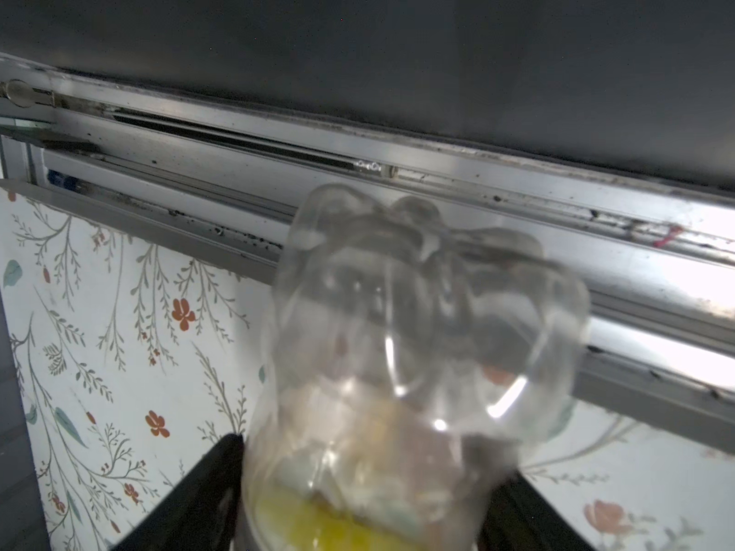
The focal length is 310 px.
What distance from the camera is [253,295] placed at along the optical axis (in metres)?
0.124

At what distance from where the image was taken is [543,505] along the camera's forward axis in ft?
0.215

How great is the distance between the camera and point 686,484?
3.58 inches

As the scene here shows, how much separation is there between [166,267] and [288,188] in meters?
0.067

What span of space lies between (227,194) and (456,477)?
15.8cm

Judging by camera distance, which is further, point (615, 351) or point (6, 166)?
point (6, 166)

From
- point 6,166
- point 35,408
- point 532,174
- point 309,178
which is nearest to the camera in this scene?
point 532,174

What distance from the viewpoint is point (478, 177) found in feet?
0.433

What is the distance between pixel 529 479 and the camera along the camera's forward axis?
4.19 inches

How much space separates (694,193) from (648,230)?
0.62 inches

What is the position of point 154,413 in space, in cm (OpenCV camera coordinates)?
(-11.8, 7.1, 16.8)

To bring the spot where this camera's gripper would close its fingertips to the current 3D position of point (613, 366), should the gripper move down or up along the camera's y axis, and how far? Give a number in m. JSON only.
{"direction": "up", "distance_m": 0.019}

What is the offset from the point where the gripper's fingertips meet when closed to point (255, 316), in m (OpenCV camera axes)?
(-0.042, -0.033, 0.031)

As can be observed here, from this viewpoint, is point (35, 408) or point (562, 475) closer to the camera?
point (562, 475)

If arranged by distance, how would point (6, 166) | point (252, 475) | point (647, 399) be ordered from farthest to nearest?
1. point (6, 166)
2. point (647, 399)
3. point (252, 475)

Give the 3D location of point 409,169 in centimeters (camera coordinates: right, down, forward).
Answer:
(1.8, -4.5, 14.0)

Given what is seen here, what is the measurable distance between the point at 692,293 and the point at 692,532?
0.236 ft

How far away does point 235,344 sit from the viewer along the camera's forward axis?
0.134 m

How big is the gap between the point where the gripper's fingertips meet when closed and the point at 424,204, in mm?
96

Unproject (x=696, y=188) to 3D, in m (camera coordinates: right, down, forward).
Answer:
(0.113, -0.029, 0.111)

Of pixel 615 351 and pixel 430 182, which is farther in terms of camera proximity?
pixel 430 182

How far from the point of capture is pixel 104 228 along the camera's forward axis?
0.144 metres

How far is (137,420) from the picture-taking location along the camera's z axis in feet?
0.575

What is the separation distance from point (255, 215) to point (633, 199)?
15.2cm

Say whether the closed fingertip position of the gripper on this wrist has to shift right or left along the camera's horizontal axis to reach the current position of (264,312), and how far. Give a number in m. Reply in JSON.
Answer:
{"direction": "left", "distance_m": 0.037}

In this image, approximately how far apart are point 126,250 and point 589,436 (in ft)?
0.642

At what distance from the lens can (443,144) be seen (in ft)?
0.430
